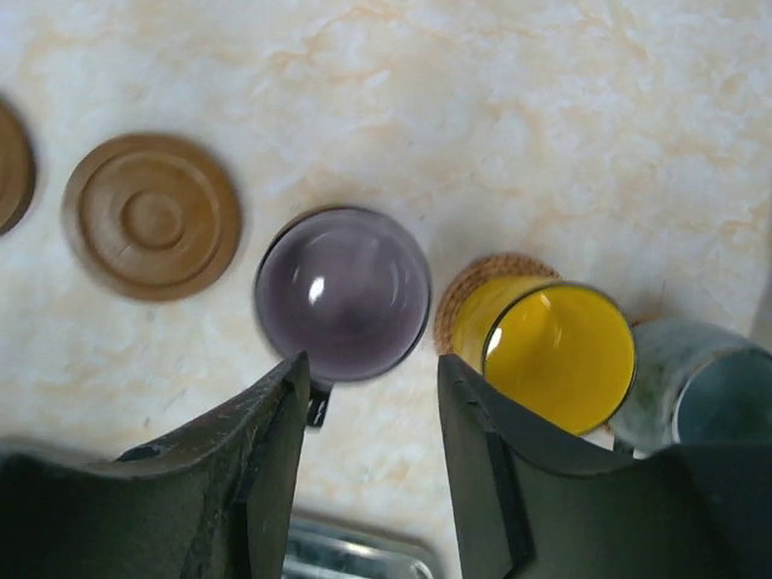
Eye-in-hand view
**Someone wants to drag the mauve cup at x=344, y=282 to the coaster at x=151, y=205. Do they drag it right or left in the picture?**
left

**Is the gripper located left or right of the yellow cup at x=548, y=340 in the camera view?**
left

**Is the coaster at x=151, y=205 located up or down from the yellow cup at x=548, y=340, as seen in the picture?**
up

